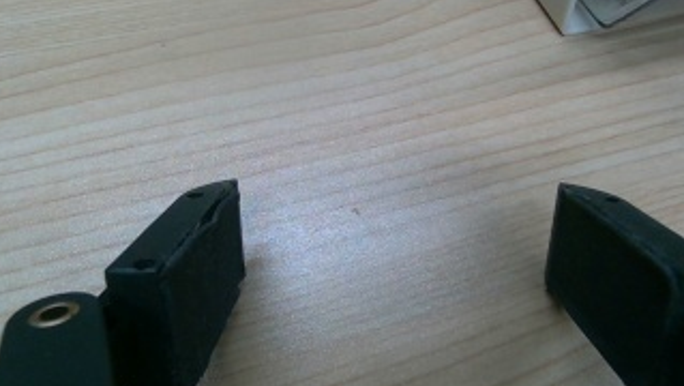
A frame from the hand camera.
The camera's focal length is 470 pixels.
How far is point column 314, row 119 from where the picture was taken? Reply in plain English.
128 millimetres or so.
How far is the bare bench at column 348, row 91 from where the picture was taken? Reply in plain English.
133 millimetres or so.
How far is point column 181, row 78 from where the picture was taken? Reply in plain English.
135 millimetres or so.
How far is point column 612, row 116 from where the picture was taken? Reply in plain English.
128 millimetres or so.
How far is point column 387, row 342 from where the picture was taken? Reply in plain English.
100 millimetres or so.
How far is point column 339, row 262 from where the picture was taken? Reply in plain English.
108 millimetres or so.
